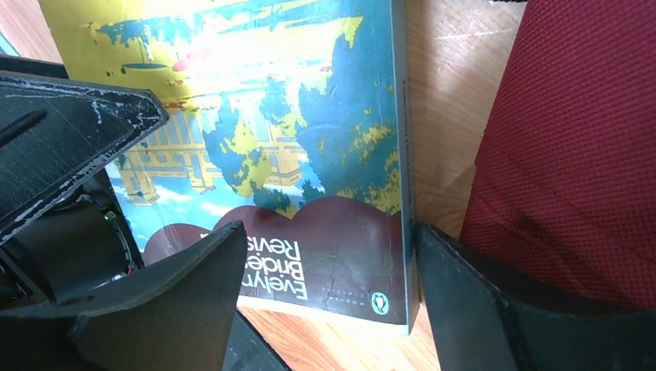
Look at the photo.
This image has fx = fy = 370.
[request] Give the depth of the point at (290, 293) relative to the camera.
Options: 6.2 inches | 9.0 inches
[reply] 6.2 inches
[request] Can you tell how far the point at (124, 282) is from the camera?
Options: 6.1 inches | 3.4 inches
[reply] 3.4 inches
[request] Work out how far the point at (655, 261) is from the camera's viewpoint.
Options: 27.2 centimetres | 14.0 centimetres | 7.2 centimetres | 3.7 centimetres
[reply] 7.2 centimetres
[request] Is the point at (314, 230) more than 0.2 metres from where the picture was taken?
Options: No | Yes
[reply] No
